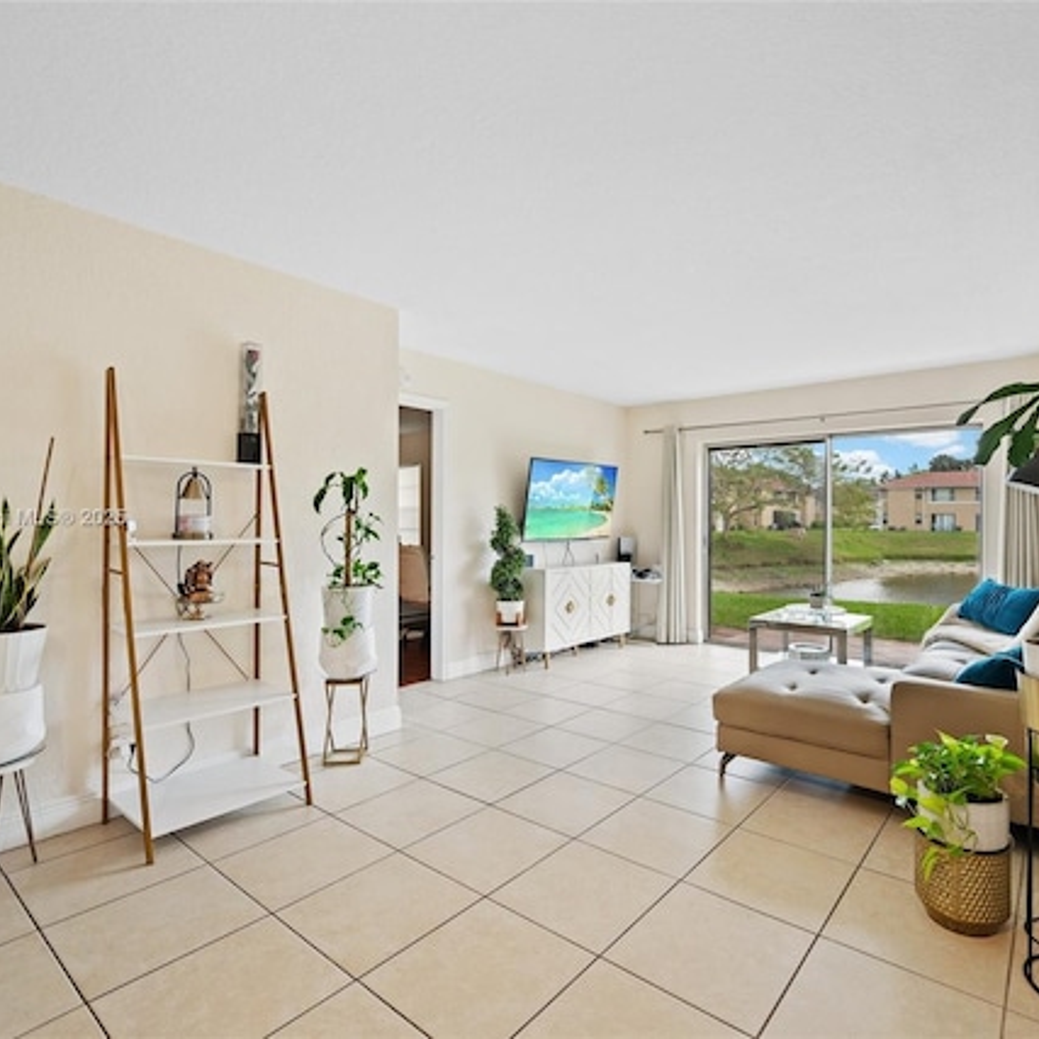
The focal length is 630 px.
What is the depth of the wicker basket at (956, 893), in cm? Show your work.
Edges: (965, 850), (965, 936)
Actual span ≈ 24.8 cm
Span in the image = 936 - 850 = 86 px
Distance from the camera = focal length × actual span / span in the image = 630 × 24.8 / 86 = 181.7 cm
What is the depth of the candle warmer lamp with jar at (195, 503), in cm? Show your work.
Edges: (195, 466), (192, 540)
Actual span ≈ 31.5 cm
Span in the image = √((195 - 192)² + (540 - 466)²) = 74 px
Distance from the camera = focal length × actual span / span in the image = 630 × 31.5 / 74 = 268.2 cm
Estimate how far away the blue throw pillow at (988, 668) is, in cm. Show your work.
Edges: (963, 668), (1021, 668)
Actual span ≈ 22.3 cm
Span in the image = 1021 - 963 = 58 px
Distance from the camera = focal length × actual span / span in the image = 630 × 22.3 / 58 = 242.2 cm
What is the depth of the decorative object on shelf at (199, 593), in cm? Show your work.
Edges: (197, 561), (196, 620)
Actual span ≈ 25.2 cm
Span in the image = √((197 - 196)² + (620 - 561)²) = 59 px
Distance from the camera = focal length × actual span / span in the image = 630 × 25.2 / 59 = 269.1 cm
